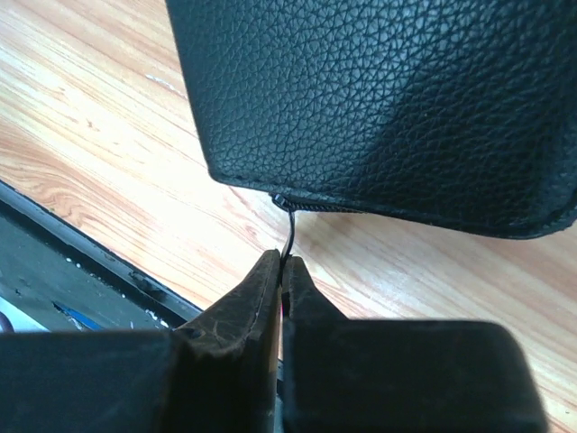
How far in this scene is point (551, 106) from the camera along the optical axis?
0.08 meters

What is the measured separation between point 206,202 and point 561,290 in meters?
0.13

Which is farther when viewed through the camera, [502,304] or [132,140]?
[132,140]

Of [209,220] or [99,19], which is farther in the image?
[209,220]

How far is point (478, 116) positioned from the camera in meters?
0.09

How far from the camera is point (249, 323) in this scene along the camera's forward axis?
80 mm

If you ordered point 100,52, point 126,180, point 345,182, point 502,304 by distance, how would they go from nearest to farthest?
point 345,182 < point 502,304 < point 100,52 < point 126,180

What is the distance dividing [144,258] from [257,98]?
0.14m

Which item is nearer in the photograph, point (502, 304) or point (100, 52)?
point (502, 304)

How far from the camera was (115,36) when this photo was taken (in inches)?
5.51

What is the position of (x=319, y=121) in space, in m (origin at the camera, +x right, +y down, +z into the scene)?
(0.008, -0.025, 0.102)

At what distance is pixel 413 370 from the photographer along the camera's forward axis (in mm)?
31

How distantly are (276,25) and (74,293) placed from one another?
26.0 centimetres

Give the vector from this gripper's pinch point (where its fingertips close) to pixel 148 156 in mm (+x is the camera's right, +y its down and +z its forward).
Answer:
(-58, -43, 17)

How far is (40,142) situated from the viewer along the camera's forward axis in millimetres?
198

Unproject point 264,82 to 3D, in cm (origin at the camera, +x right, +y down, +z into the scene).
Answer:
(-0.6, -3.6, 10.4)

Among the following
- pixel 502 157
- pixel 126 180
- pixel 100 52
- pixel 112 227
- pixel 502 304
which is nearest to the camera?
pixel 502 157

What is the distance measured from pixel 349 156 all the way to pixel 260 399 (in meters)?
0.06

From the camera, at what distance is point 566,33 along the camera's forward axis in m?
0.07

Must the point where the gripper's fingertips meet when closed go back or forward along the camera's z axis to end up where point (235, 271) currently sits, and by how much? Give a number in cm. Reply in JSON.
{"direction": "forward", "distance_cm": 3.2}

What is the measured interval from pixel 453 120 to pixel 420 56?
0.02 m

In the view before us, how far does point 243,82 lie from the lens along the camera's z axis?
0.347ft

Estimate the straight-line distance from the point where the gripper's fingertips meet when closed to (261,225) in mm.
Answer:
19

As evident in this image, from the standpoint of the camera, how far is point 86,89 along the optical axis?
0.531ft

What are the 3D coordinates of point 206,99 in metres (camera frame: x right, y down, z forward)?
(-0.024, -0.034, 0.113)

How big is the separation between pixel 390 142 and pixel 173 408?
79mm

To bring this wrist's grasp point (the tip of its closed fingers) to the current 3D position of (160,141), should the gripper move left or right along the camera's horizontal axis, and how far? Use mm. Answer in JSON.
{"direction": "left", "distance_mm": 50}
